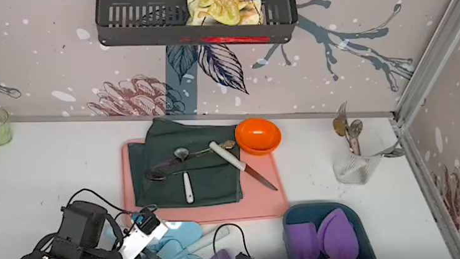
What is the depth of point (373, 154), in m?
1.033
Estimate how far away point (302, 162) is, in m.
1.127
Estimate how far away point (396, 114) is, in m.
1.258
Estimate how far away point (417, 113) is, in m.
1.222
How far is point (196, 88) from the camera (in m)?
1.230
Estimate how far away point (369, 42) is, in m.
1.128
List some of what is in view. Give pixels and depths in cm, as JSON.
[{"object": "dark metal spoon", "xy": [159, 172], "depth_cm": 110.2}, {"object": "clear cup with utensils", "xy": [348, 164], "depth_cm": 103.3}, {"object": "dark green cloth", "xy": [176, 167], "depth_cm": 112.1}, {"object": "white handled small spoon", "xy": [188, 188], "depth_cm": 107.3}, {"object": "orange bowl", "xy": [253, 136], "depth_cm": 113.1}, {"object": "white handled knife", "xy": [216, 148], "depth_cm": 113.9}]
